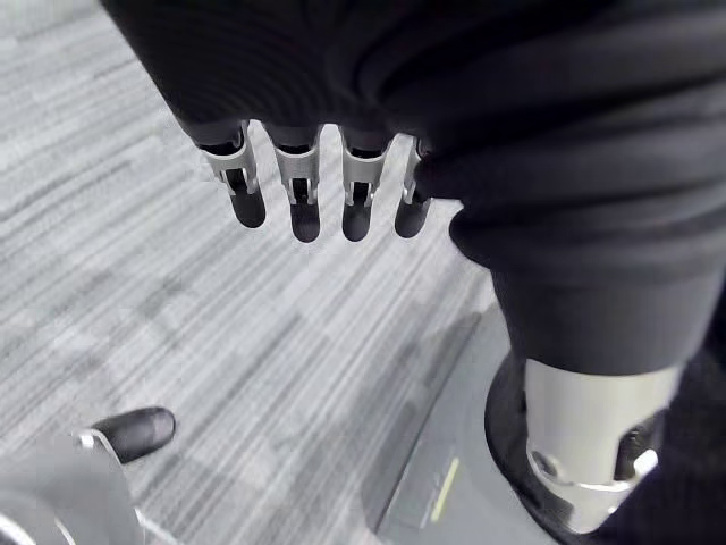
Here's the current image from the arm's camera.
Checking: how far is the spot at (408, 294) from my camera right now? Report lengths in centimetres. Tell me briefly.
Measured from the camera, the spot at (408, 294) is 75.1 cm away.
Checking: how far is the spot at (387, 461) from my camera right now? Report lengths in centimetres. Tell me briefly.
Measured from the camera, the spot at (387, 461) is 60.8 cm away.
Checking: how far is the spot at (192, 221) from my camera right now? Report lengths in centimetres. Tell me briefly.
Measured from the camera, the spot at (192, 221) is 62.4 cm away.
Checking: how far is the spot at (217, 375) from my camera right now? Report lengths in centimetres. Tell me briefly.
Measured from the camera, the spot at (217, 375) is 55.8 cm away.
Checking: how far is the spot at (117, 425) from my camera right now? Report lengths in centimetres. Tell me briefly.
Measured from the camera, the spot at (117, 425) is 47.5 cm away.
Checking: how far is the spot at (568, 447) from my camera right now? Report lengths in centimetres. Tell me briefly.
Measured from the camera, the spot at (568, 447) is 6.6 cm away.
